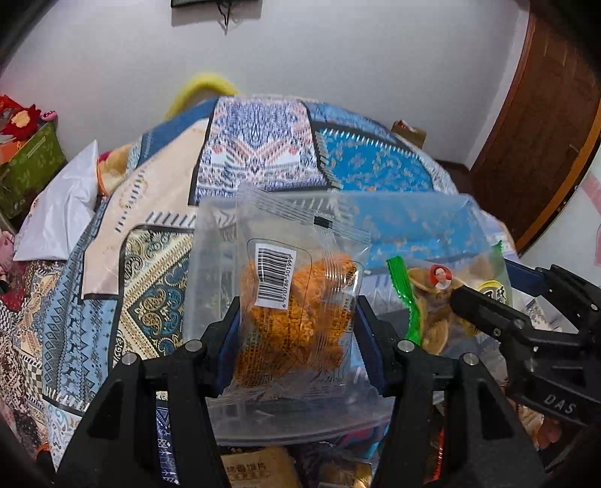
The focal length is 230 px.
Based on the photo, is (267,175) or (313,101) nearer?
(267,175)

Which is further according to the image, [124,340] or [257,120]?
[257,120]

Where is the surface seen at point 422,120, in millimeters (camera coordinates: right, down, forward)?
(854, -858, 1293)

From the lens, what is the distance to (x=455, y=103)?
1.172 m

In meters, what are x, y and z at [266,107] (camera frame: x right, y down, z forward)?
(-0.060, -0.235, 0.352)

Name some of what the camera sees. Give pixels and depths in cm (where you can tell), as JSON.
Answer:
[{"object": "clear box", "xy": [406, 222]}, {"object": "bed", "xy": [263, 150], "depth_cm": 30.9}]

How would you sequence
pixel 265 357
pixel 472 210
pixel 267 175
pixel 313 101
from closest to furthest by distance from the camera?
pixel 265 357, pixel 267 175, pixel 472 210, pixel 313 101

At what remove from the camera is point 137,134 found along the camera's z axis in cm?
94.1

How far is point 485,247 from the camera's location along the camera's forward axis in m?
0.272

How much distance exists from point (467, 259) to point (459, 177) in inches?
77.91

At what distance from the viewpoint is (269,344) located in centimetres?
9.2

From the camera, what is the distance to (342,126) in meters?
0.371

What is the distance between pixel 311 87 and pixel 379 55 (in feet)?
1.455

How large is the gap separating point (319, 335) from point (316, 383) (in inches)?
1.12

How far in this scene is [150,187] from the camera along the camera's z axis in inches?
10.16

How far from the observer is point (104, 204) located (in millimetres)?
267

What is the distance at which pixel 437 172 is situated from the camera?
16.07 inches

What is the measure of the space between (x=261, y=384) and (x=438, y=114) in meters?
1.831
